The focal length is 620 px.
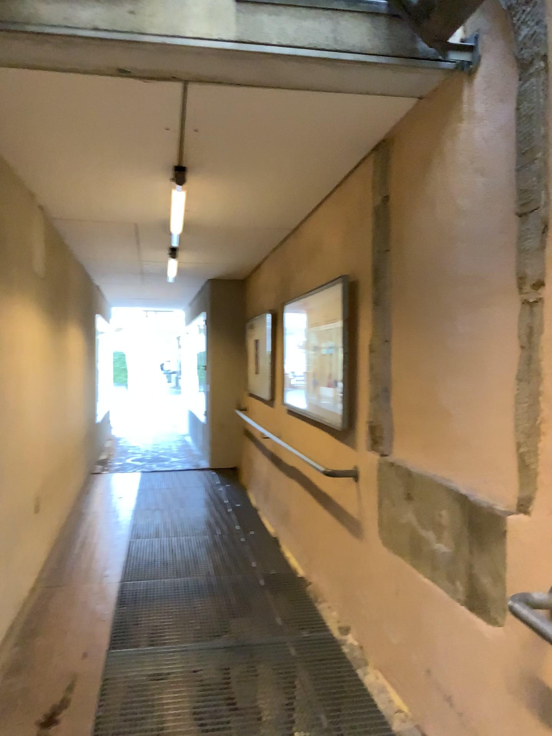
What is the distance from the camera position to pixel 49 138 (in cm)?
297

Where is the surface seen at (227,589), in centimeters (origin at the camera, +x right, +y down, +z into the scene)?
(-32, 144, 397)

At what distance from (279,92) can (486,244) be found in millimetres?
1028

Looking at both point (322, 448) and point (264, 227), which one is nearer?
point (322, 448)

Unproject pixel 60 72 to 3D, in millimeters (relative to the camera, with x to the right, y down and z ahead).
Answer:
(-785, -1065, 2229)

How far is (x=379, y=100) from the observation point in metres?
2.55

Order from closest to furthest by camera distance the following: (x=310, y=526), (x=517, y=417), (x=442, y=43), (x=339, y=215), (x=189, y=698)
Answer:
(x=517, y=417) → (x=442, y=43) → (x=189, y=698) → (x=339, y=215) → (x=310, y=526)

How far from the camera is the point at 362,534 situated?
3.28m

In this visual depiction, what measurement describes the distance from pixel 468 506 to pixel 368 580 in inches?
46.8

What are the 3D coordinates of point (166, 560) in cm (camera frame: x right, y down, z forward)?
(-81, 143, 451)

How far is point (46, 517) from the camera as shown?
4.28 m

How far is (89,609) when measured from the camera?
3.63 m

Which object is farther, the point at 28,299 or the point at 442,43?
the point at 28,299

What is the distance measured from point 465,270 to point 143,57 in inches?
54.5

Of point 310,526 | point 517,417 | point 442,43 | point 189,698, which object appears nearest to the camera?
point 517,417

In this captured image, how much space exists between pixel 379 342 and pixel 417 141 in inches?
38.7

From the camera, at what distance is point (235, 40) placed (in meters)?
2.17

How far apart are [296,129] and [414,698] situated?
2.54 m

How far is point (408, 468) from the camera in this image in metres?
2.79

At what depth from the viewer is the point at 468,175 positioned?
2.24 m

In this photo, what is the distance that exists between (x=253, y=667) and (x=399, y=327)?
1.78 meters

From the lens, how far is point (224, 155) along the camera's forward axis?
319 cm
